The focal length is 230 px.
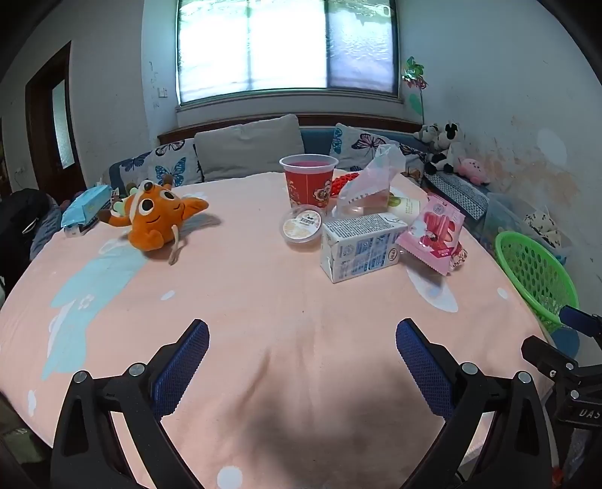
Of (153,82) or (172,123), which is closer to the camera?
(153,82)

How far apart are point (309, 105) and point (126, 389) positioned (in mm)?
2111

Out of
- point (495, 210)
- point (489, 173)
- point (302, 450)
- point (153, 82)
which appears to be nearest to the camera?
point (302, 450)

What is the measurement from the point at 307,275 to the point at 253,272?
0.238 ft

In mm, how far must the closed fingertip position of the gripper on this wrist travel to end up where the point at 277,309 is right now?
128

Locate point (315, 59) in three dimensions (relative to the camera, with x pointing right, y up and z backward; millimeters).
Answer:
(130, 1740, -1507)

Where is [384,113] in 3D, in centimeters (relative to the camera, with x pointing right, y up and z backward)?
(77.2, 131.0, -174.3)

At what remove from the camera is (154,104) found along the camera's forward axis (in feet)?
3.844

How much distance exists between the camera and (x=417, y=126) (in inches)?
56.93

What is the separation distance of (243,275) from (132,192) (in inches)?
16.64

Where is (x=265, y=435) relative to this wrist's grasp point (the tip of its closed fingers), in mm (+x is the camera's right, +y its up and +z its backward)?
(-28, -109, -12)

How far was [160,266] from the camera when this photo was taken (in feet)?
1.057

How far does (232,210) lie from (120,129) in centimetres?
154.5

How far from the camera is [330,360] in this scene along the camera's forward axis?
0.200 metres

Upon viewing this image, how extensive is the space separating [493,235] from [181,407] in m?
1.135

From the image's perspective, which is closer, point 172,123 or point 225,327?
point 225,327

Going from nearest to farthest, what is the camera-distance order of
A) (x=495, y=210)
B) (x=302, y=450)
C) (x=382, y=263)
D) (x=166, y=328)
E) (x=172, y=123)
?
(x=302, y=450)
(x=166, y=328)
(x=382, y=263)
(x=495, y=210)
(x=172, y=123)

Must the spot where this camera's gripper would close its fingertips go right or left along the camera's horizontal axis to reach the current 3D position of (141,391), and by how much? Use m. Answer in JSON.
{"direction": "left", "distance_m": 0.051}

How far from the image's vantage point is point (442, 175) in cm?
115.2

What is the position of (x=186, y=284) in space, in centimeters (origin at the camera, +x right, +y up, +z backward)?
(-15.6, -4.0, -28.9)

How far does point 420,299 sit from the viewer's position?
258 mm

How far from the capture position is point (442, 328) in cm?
21.9

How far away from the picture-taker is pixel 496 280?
0.879 feet

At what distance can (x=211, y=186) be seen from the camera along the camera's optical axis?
1.931ft

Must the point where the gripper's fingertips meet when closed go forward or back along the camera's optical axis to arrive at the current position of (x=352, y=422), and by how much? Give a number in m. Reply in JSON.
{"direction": "forward", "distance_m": 0.020}

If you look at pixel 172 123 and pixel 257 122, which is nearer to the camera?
pixel 257 122

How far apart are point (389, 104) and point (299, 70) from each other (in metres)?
0.870
